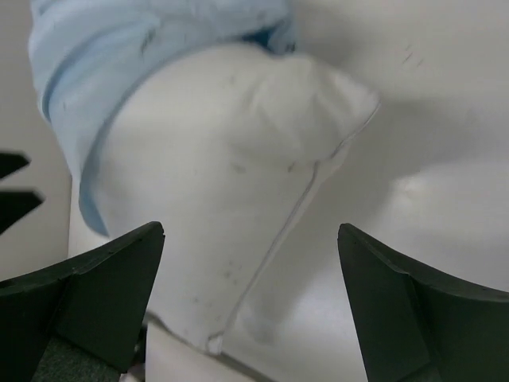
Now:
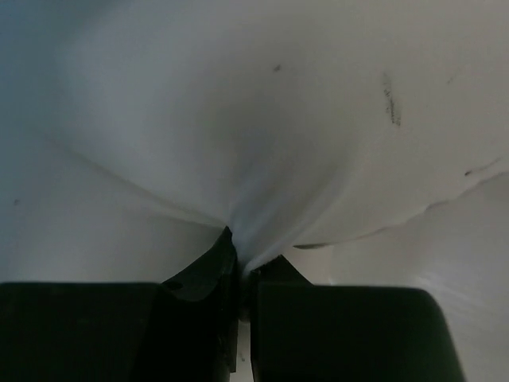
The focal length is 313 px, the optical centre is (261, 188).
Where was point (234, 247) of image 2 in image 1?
on the gripper
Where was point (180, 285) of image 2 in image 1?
on the gripper
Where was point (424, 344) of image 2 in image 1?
on the gripper
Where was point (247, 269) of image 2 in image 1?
on the gripper
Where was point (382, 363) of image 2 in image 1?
on the gripper
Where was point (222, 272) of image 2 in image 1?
on the gripper
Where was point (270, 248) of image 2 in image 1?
on the gripper
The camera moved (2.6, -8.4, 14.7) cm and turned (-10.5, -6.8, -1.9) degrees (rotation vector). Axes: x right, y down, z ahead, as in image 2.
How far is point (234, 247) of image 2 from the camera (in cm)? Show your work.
Same point in image 1: it moves with the camera, so can't triangulate
Depth by eye ≈ 10.7 cm
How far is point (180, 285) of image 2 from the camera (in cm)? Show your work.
Same point in image 1: it moves with the camera, so can't triangulate
Depth by eye ≈ 7.5 cm
